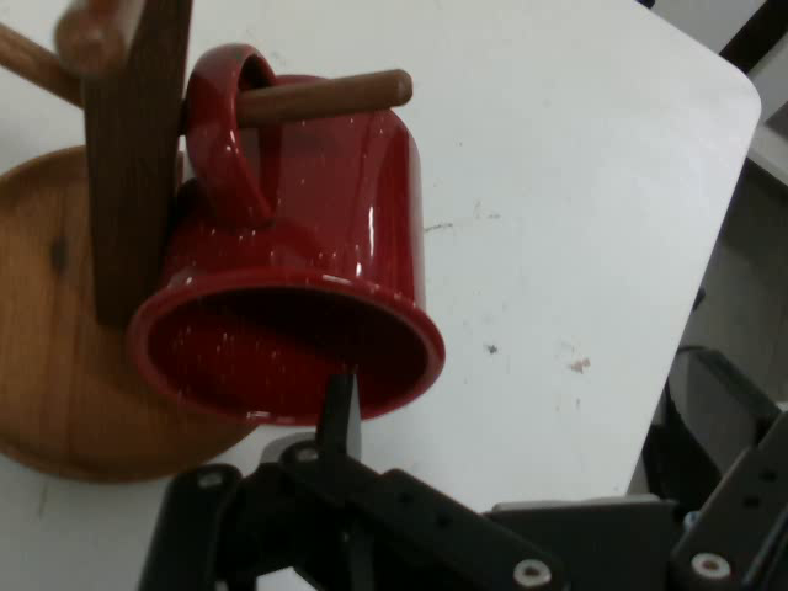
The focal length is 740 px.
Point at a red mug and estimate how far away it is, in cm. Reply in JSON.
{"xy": [283, 319], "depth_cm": 28.7}
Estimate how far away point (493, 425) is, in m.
0.34
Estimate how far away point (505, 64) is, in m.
0.46
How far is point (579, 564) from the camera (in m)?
0.10
